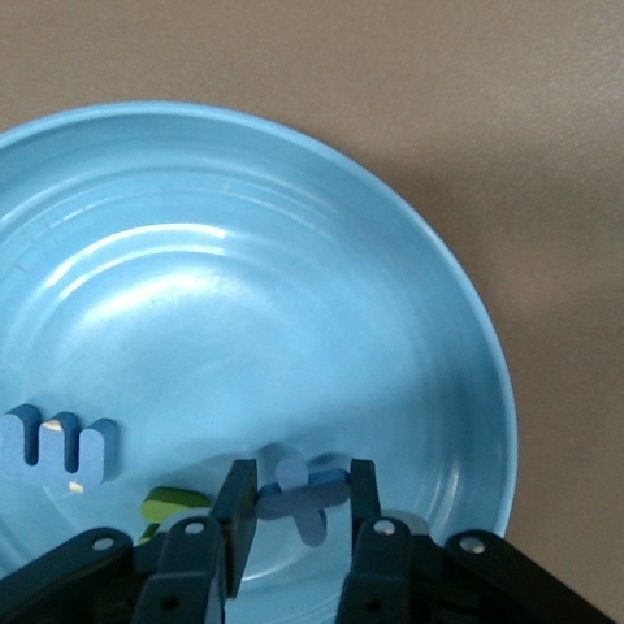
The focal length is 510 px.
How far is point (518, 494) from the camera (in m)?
0.175
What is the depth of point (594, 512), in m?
0.176
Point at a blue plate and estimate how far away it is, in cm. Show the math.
Pixel: (186, 273)
Endpoints: (154, 103), (211, 493)
Apparent size = sqrt((211 - 154)^2 + (493 - 103)^2) = 394 px
Physical size ≈ 12.3 cm
Depth = focal length * physical size / apparent size = 510 * 12.3 / 394 = 15.9 cm
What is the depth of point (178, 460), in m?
0.171
